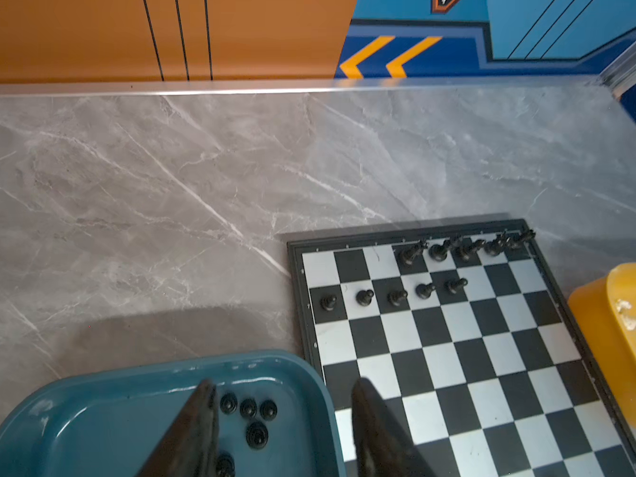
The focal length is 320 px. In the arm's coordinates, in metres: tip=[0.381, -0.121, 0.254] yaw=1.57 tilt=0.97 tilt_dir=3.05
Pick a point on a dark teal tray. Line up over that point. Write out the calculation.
Dark teal tray: pixel (77, 408)
Spot straight below the gripper: (248, 401)
Error right in the image ~ -0.147 m
Error up in the image ~ -0.005 m
Image right, in the arm's axes = (cos(yaw), sin(yaw)) = (cos(1.57), sin(1.57)) = (0.001, 1.000)
Image up, in the arm's axes = (-sin(yaw), cos(yaw)) = (-1.000, 0.001)
Move = error right * image right + error up * image up = -0.147 * (0.001, 1.000) + (-0.005) * (-1.000, 0.001) = (0.005, -0.147) m
Goal = tip + move = (0.381, -0.121) + (0.005, -0.147) = (0.386, -0.268) m
Distance to move = sqrt(0.005**2 + (-0.147)**2) = 0.147 m
Already lined up (within 0.02 m)? 0.147 >= 0.02, so no
